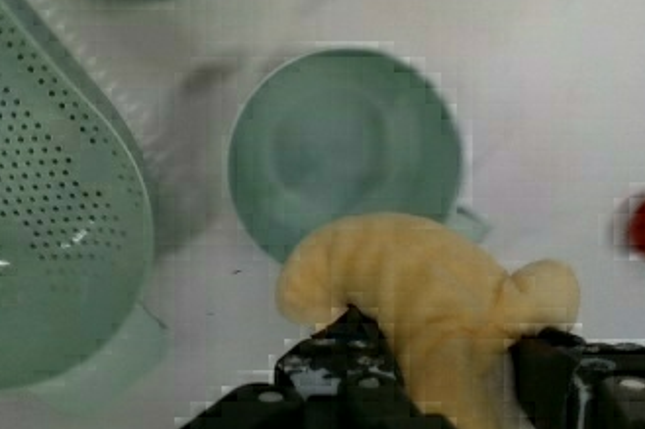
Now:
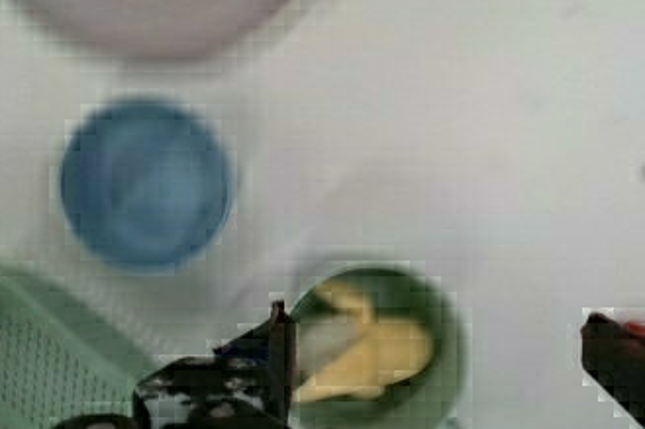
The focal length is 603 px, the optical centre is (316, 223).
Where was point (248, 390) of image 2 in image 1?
on the gripper
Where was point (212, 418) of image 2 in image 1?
on the gripper
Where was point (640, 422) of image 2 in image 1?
on the gripper
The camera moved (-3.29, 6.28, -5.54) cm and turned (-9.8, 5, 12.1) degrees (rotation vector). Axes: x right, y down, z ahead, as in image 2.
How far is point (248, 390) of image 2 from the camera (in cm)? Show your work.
Match in image 1: it moves with the camera, so can't triangulate
Depth ~ 11.2 cm
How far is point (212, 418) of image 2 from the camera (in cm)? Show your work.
Match in image 1: it moves with the camera, so can't triangulate
Depth ~ 9.9 cm
